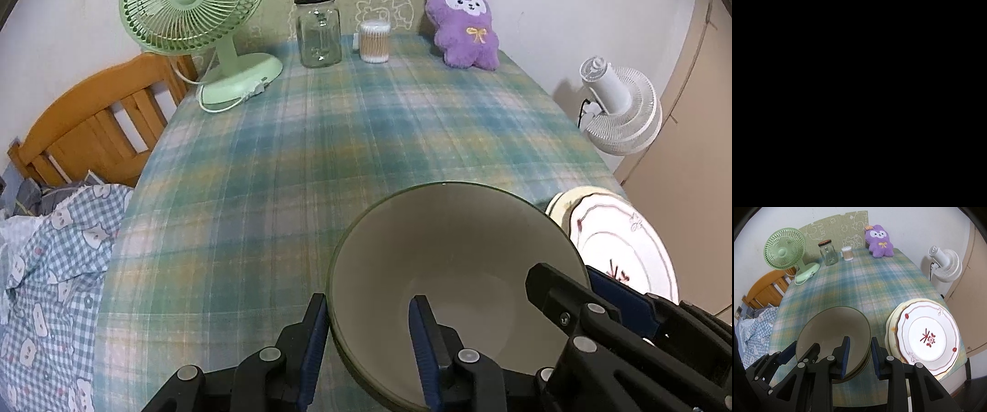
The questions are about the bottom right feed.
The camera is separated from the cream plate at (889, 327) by 0.201 meters.
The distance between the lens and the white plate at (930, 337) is 0.183 meters.
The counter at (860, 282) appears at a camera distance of 0.350 meters.
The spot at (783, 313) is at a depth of 0.333 meters.
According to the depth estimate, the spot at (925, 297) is 0.276 meters from the camera.
